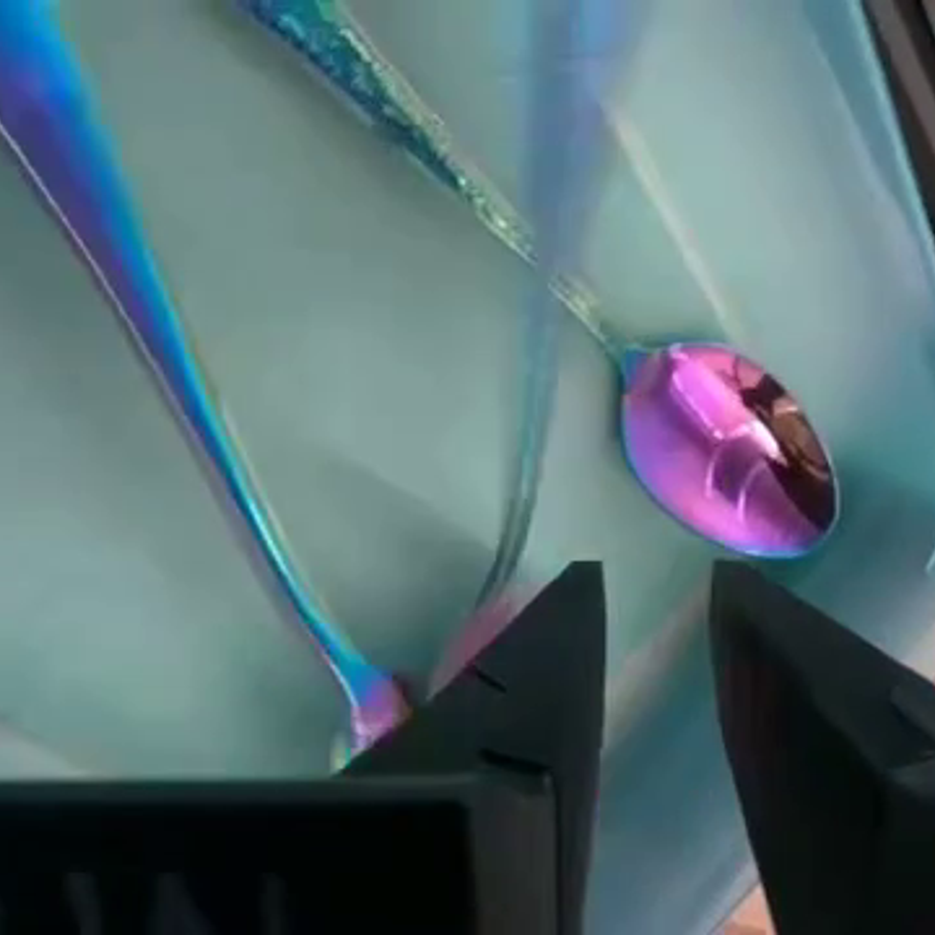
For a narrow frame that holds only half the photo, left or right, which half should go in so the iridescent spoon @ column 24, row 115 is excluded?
right
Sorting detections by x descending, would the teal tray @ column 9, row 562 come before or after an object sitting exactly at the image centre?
after
